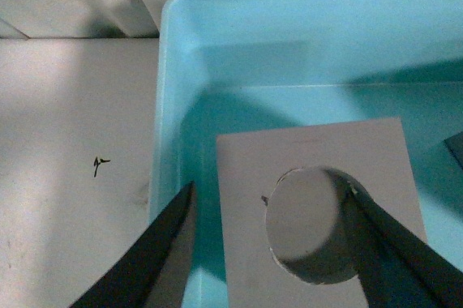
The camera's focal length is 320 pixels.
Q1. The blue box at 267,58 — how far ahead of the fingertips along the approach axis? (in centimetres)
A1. 13.8cm

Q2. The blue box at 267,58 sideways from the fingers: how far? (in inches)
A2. right by 0.6in

